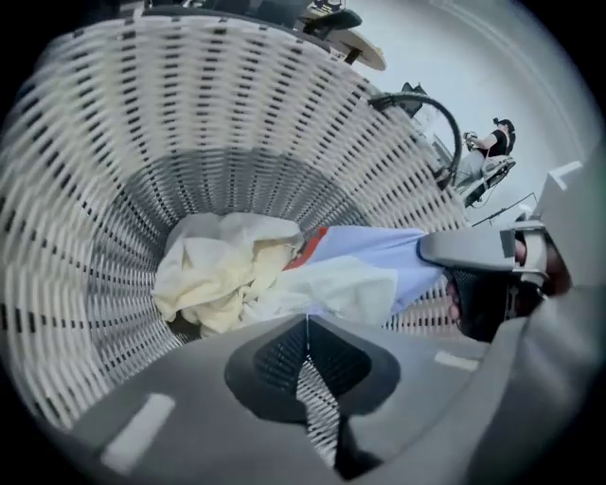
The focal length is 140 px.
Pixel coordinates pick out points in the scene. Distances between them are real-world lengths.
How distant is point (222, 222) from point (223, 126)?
0.527 feet

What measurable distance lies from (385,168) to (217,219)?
0.286 meters

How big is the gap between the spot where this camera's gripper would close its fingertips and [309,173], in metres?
0.187

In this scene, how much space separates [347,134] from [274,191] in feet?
0.468

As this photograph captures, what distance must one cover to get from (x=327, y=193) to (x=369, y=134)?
0.112m

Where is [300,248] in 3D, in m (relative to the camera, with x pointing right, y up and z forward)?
(-0.008, -0.009, 0.330)

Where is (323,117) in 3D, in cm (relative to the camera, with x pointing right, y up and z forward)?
(2.3, 14.8, 13.4)

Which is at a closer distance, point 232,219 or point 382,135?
point 382,135

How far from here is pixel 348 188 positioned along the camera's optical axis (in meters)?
0.209

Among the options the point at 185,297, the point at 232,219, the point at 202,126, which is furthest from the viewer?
the point at 232,219

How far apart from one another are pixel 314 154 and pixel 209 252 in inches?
8.16

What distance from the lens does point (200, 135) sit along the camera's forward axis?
13.1 centimetres

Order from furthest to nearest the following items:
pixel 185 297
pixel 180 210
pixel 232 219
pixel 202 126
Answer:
pixel 232 219 → pixel 180 210 → pixel 185 297 → pixel 202 126

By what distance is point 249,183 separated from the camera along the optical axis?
0.684 ft

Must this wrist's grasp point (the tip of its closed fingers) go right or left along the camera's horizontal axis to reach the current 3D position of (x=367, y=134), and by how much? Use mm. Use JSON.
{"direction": "right", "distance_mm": 70}

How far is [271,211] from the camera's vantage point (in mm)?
273

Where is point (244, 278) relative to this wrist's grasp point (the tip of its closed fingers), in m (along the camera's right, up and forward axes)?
(-0.108, -0.003, 0.119)

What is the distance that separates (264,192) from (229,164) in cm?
7.3

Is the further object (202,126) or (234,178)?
(234,178)

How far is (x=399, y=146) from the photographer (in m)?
0.137

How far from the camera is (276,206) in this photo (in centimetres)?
26.3

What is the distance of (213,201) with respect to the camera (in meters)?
0.226

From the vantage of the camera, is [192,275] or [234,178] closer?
[192,275]

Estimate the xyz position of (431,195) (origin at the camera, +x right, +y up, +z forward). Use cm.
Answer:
(17.6, 6.8, 15.3)

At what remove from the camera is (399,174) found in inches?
6.33

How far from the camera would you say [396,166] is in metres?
0.156
